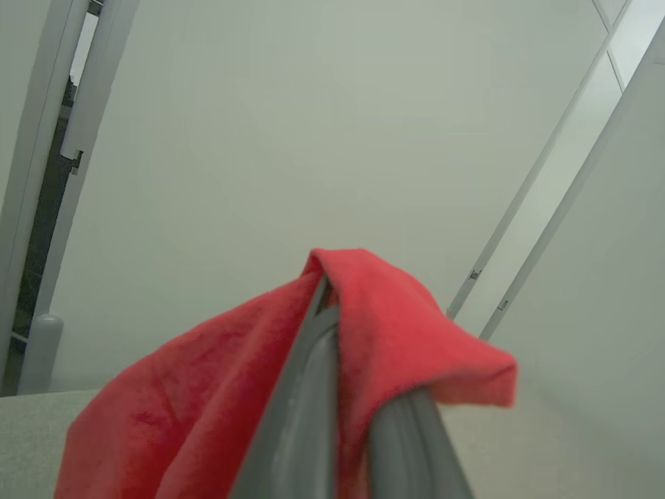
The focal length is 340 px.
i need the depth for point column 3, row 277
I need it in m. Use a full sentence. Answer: The camera sees point column 3, row 277 at a depth of 0.470 meters.
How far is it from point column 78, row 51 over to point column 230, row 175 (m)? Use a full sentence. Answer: Point column 78, row 51 and point column 230, row 175 are 0.238 meters apart.
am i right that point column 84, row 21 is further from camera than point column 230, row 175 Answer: No.
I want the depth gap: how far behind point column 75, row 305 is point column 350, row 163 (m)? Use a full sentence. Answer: Taking point column 75, row 305 as the reference, point column 350, row 163 is farther away by 0.129 meters.
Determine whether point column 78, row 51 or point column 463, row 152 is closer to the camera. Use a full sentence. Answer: Between point column 463, row 152 and point column 78, row 51, the nearer to the camera turns out to be point column 78, row 51.
